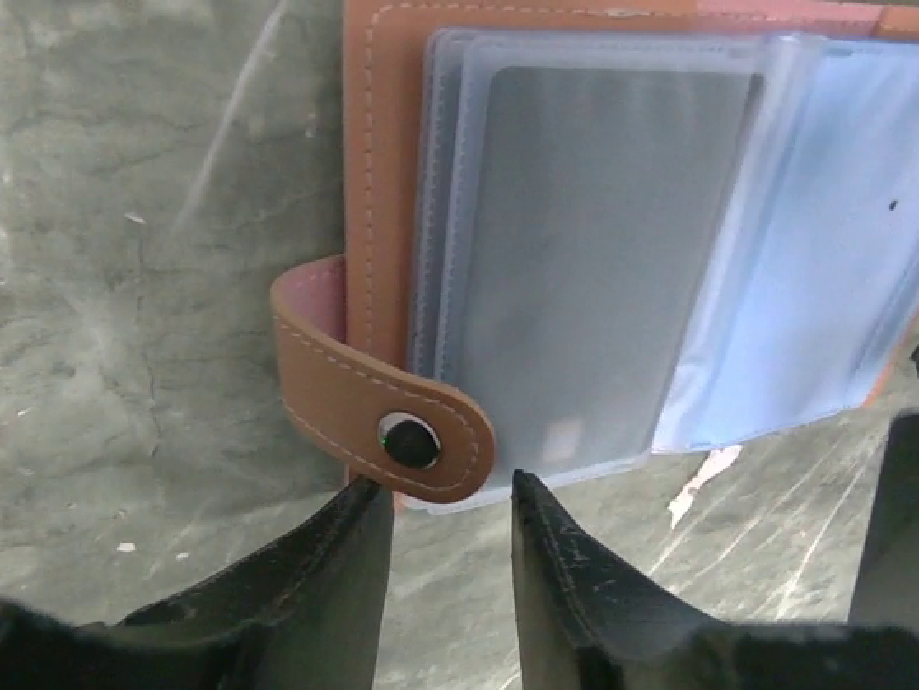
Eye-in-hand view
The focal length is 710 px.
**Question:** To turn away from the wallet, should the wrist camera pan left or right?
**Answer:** Left.

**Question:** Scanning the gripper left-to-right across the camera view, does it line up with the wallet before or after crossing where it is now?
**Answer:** After.

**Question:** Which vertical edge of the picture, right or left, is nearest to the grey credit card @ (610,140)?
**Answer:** Right.

